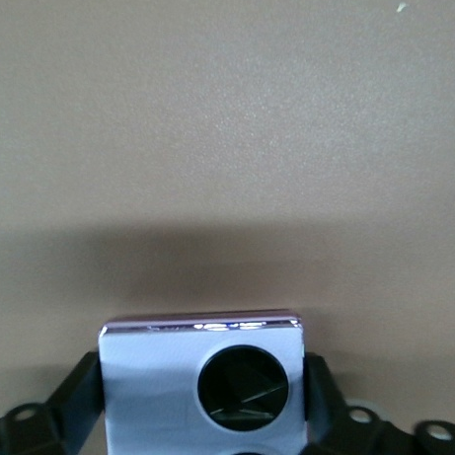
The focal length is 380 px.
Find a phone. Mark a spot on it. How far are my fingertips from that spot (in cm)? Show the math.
Where the fingertips would meet: pixel (205, 367), depth ≈ 16.4 cm
Phone: pixel (198, 383), depth ≈ 13.3 cm
Forward = object depth − fingertip depth = 13.3 − 16.4 = -3.1 cm
Right of the fingertips ≈ 0.0 cm
Down from the fingertips ≈ -0.6 cm
Total distance = √(forward² + right² + down²) = √((-3.1)² + 0.0² + (-0.6)²) = 3.2 cm
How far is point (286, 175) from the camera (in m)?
0.139
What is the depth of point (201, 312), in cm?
14.5
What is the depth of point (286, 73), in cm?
13.6
